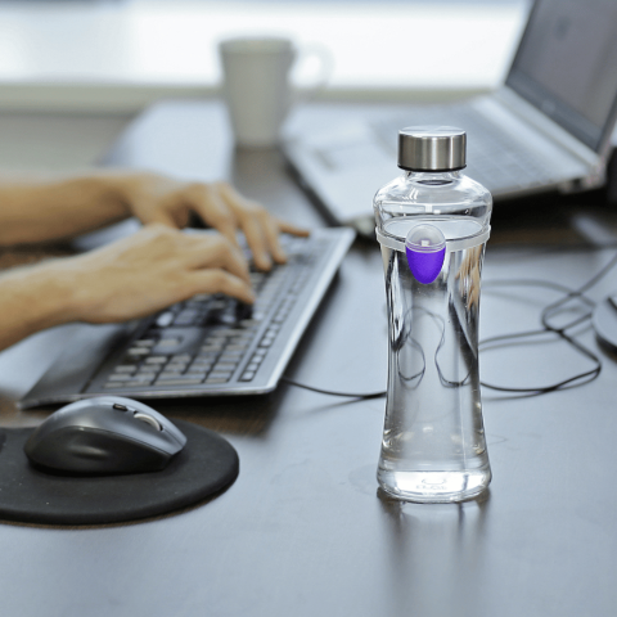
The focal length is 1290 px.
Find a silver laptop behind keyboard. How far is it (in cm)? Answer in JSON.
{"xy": [481, 147], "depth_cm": 131.4}
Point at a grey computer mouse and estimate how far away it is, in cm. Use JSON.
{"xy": [104, 438], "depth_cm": 77.9}
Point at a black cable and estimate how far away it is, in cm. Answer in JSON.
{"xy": [332, 392], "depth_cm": 88.6}
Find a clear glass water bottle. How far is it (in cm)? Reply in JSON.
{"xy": [433, 321], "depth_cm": 74.2}
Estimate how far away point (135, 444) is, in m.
0.781
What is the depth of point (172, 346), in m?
0.942
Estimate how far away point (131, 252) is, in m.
1.026
